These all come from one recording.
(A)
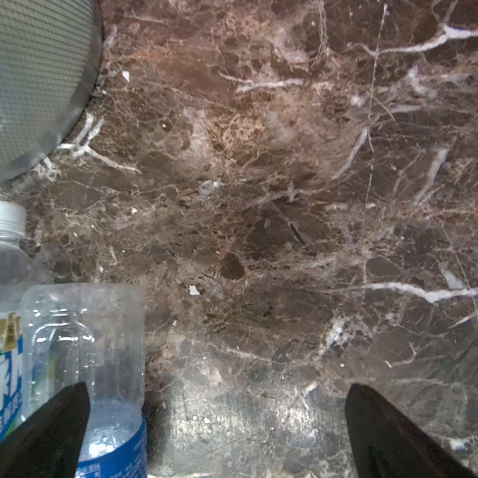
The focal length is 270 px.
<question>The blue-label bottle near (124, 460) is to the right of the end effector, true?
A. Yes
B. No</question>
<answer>B. No</answer>
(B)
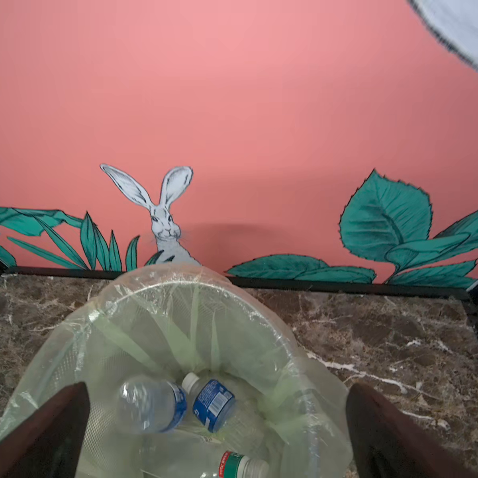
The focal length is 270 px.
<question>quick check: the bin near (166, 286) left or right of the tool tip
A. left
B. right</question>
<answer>A. left</answer>
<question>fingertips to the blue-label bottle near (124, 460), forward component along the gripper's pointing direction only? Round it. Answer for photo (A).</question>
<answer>0.01m</answer>
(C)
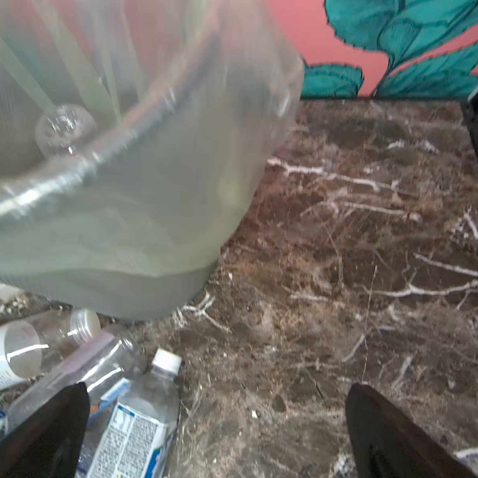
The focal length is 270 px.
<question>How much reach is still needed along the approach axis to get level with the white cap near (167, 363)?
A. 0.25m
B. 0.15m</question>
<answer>B. 0.15m</answer>
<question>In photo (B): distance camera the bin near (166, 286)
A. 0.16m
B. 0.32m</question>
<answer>B. 0.32m</answer>
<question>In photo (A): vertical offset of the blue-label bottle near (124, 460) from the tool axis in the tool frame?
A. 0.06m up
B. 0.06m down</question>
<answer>B. 0.06m down</answer>
